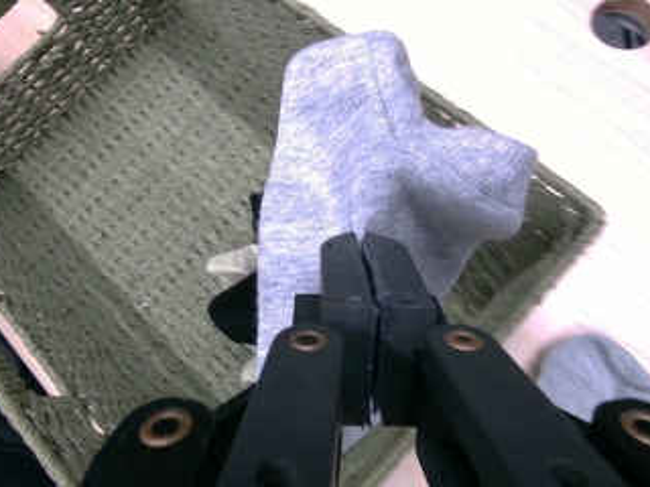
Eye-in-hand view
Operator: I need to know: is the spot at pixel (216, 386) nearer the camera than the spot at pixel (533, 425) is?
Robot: No.
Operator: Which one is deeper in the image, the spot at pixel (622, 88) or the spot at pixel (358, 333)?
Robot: The spot at pixel (622, 88).
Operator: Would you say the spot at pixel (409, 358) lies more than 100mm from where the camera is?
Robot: No.
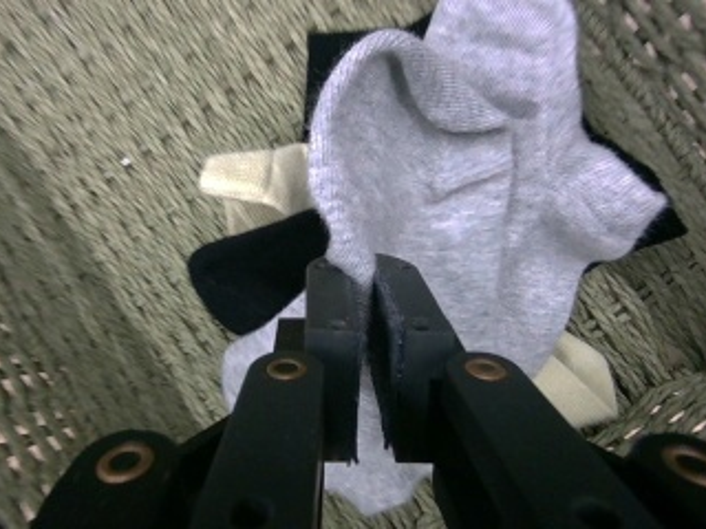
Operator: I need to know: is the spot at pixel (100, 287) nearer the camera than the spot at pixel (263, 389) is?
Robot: No.
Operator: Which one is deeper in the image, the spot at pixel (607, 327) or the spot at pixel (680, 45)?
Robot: The spot at pixel (607, 327).
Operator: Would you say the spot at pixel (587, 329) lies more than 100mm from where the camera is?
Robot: Yes.
